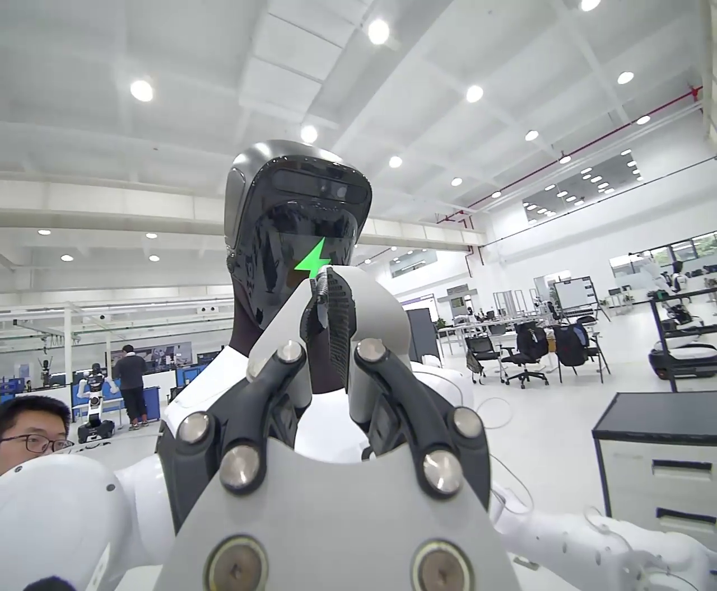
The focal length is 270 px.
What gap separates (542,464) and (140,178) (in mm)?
5776

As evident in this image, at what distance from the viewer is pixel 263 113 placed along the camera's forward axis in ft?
11.437

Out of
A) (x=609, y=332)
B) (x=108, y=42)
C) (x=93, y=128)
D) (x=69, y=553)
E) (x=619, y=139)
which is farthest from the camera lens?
(x=619, y=139)

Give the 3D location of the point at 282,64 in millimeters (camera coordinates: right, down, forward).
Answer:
(-706, -2542, 2981)

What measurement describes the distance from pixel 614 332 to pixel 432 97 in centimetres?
434.9

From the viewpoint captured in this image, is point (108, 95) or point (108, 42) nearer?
point (108, 42)

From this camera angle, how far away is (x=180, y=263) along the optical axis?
5.841 metres

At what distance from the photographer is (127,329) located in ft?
17.283

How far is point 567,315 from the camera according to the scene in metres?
4.003

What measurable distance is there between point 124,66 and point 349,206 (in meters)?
3.976

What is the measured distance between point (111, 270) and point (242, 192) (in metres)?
6.955

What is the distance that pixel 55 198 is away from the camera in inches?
137.49

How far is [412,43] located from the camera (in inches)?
115.09

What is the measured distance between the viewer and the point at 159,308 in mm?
5483

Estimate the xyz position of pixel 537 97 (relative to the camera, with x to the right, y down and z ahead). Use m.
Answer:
(2.919, -2.848, 3.766)

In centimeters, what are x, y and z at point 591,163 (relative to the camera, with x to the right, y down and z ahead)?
(487.1, -242.2, 488.5)

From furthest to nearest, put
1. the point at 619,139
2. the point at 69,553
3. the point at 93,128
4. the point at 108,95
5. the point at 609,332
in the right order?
the point at 619,139, the point at 609,332, the point at 93,128, the point at 108,95, the point at 69,553

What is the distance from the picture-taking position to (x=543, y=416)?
231.0cm

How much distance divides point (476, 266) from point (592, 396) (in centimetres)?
459.1

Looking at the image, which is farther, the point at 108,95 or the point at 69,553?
the point at 108,95

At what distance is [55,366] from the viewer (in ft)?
15.680

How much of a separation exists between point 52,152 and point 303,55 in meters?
3.503
